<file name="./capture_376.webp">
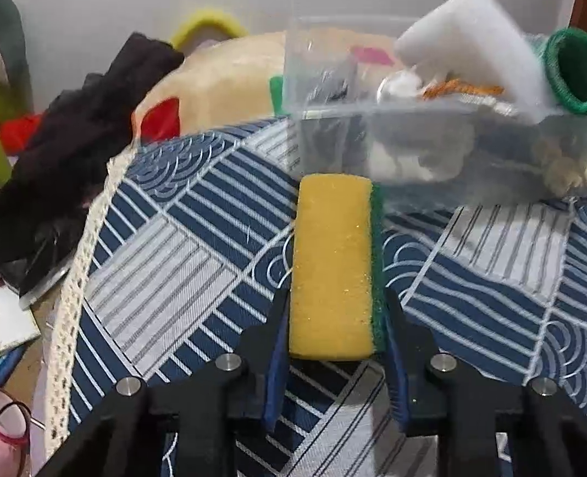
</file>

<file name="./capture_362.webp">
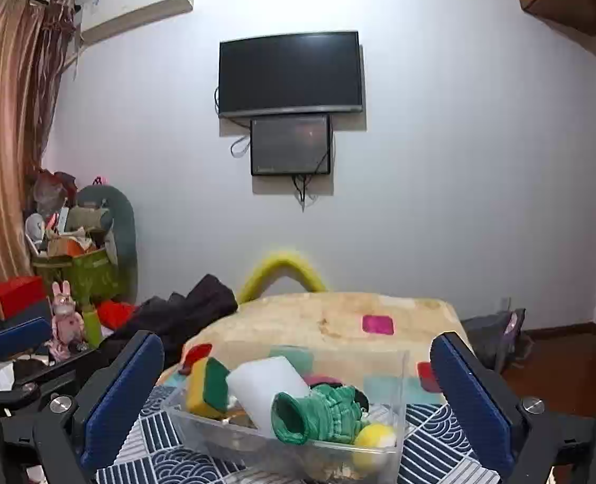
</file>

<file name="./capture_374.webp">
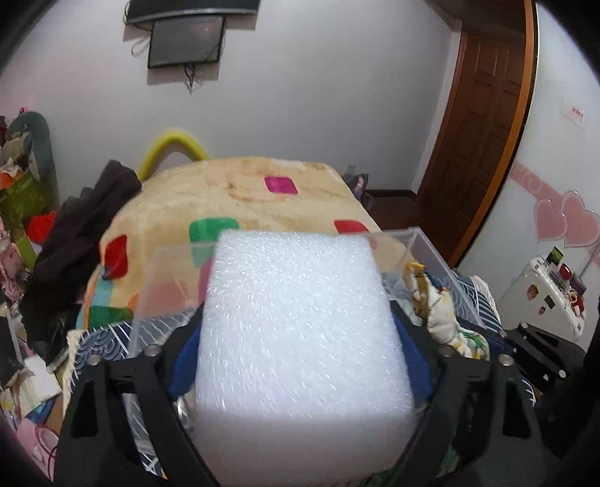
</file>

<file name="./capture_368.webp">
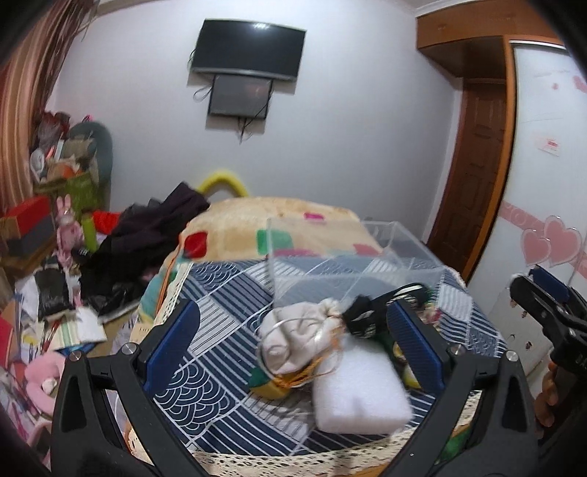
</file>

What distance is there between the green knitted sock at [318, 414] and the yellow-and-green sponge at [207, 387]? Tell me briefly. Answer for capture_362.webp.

Somewhere around 4.7 inches.

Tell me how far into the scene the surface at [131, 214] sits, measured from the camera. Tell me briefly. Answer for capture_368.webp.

30.4 inches or so.

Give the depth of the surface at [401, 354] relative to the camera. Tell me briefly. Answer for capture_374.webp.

Maybe 3.0 inches.

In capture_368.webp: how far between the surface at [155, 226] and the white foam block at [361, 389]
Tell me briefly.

Looks like 30.8 inches.

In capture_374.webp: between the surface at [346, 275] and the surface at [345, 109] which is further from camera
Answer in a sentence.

That's the surface at [345, 109].

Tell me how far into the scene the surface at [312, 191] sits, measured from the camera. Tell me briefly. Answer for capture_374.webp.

Roughly 25.9 inches.

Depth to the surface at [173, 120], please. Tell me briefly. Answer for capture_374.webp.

Approximately 40.3 inches.

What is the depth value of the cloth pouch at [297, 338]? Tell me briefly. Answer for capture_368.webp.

Roughly 6.6 inches.

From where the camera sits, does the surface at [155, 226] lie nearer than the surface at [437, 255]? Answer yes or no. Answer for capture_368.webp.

yes

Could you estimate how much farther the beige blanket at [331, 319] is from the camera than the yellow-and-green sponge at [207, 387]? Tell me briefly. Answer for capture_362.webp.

Close to 21.8 inches.

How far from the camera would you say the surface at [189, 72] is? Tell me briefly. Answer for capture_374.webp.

Looks like 34.6 inches.

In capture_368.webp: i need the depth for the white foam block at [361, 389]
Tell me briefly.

About 5.7 inches from the camera.

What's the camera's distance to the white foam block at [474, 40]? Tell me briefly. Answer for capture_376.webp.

Maybe 4.8 inches.

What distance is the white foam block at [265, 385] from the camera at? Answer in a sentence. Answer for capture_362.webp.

The white foam block at [265, 385] sits about 11.4 inches away.

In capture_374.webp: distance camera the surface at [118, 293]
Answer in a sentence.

The depth is 13.1 inches.

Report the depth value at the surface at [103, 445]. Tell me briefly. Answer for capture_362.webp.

Roughly 2.6 inches from the viewpoint.

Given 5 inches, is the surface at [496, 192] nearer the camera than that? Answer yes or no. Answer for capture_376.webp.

no

